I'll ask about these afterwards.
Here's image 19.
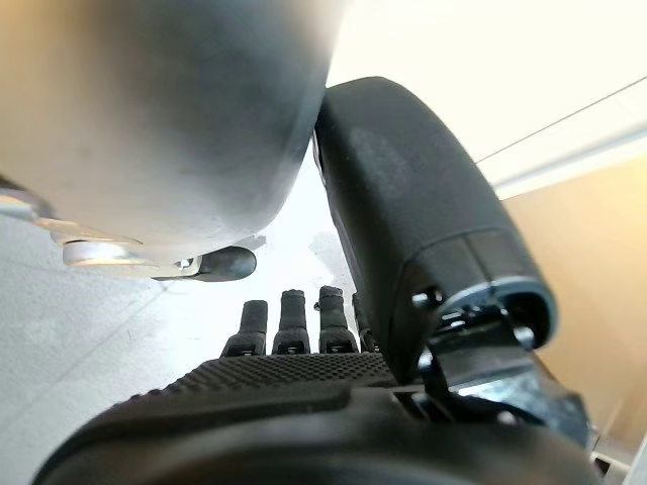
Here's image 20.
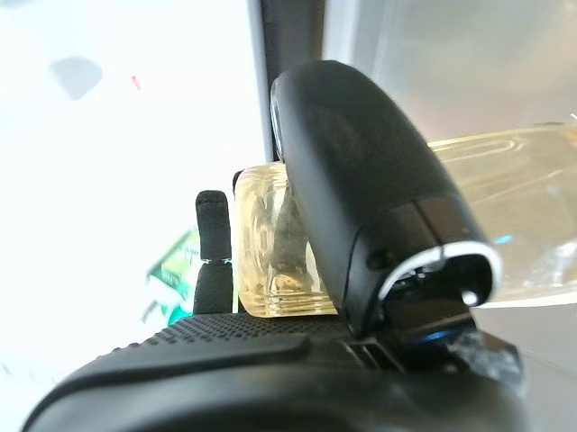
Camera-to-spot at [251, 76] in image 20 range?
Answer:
Somewhere near 0.29m.
